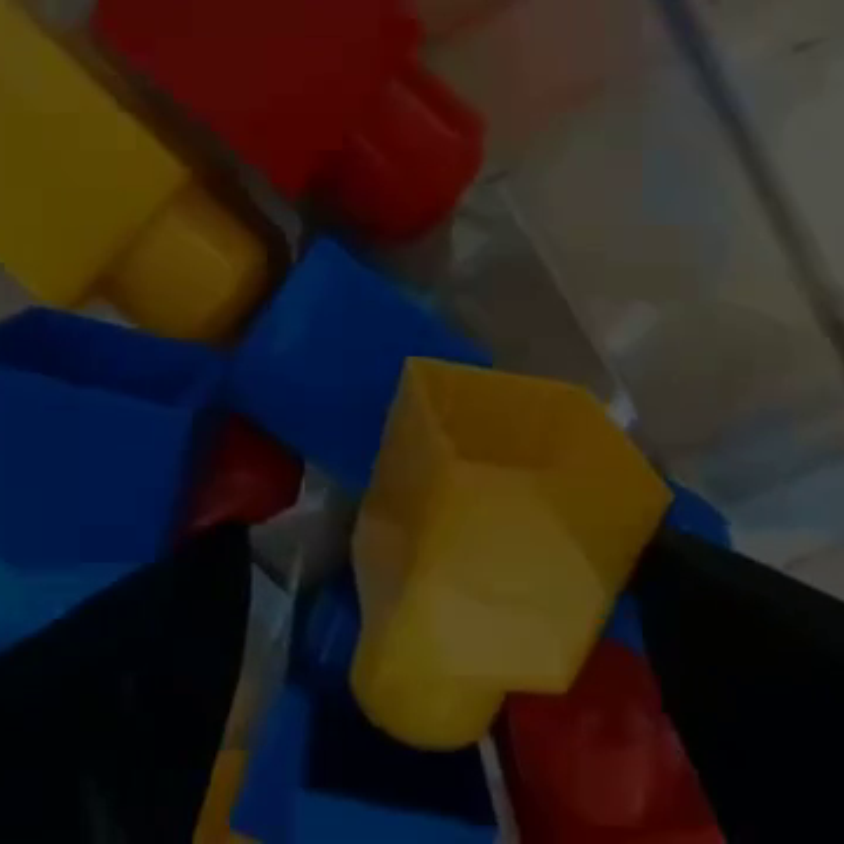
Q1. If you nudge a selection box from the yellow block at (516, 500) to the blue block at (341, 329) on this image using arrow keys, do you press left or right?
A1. left

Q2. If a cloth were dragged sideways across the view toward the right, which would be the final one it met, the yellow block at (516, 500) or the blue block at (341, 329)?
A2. the yellow block

